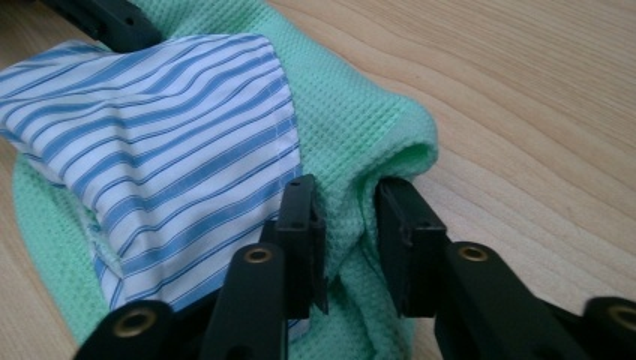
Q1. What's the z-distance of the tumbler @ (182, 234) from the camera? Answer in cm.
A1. No tumbler in this image.

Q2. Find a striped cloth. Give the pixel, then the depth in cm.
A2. (165, 143), 9.3 centimeters

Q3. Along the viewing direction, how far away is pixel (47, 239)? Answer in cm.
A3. 10.2

